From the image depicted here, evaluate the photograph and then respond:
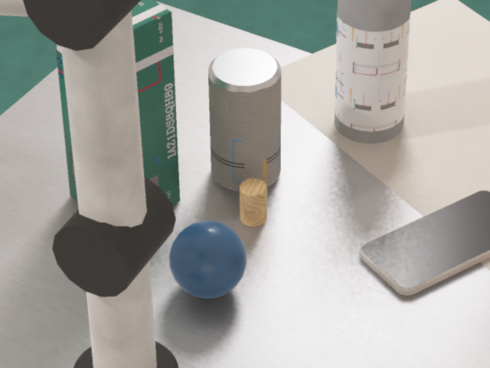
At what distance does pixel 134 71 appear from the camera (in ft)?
3.94

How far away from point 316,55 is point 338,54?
0.15 m

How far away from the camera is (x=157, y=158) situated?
5.105 feet

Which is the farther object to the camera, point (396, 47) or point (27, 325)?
point (396, 47)

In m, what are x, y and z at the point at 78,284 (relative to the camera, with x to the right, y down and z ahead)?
(-0.124, 0.075, 1.298)

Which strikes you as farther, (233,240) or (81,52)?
(233,240)

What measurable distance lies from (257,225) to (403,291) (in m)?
0.16

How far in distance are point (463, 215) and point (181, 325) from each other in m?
0.28

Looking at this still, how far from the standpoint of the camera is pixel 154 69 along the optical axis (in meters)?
1.50

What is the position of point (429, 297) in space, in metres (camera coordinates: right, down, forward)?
(0.160, 0.098, 1.504)

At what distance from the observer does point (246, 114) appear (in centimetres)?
155.6

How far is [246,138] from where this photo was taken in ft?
5.16

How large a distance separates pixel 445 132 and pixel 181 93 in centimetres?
26.8

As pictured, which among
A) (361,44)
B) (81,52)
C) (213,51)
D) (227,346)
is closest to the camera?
(81,52)

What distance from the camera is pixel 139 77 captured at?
1.49 metres

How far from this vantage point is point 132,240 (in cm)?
126.7

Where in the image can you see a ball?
(207, 259)

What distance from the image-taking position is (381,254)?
153.5 centimetres
